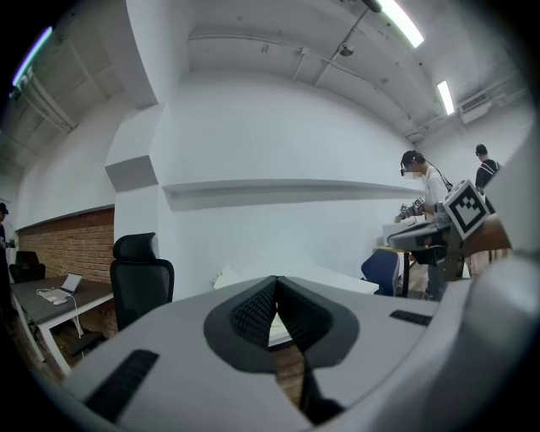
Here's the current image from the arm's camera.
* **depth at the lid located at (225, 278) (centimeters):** 47.7
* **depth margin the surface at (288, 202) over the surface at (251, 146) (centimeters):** 18.2
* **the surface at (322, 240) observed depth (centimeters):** 109.9
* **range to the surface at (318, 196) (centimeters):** 115.9
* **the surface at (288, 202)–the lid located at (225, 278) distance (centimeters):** 76.5
